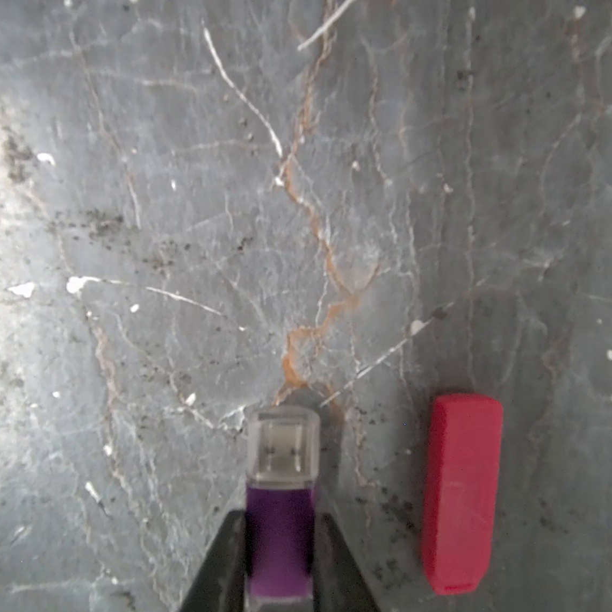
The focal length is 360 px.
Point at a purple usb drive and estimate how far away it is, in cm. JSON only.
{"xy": [283, 574], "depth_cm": 8.6}
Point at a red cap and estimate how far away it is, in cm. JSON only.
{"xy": [466, 415], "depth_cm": 10.4}
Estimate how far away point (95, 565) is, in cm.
10.3
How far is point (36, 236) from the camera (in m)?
0.090
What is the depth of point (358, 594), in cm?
7.1
